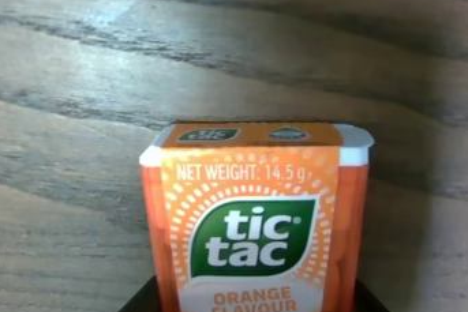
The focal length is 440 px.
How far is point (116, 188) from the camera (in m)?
0.091
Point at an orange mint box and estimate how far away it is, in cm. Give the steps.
Position in the image: (255, 184)
Edges: (153, 254), (358, 254)
Size in the image = 358 − 153 = 205 px
Real size ≈ 3.5 cm
Depth = focal length × real size ÷ size in the image = 440 × 3.5 ÷ 205 = 7.5 cm
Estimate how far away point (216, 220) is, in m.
0.073
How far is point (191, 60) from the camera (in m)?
0.084
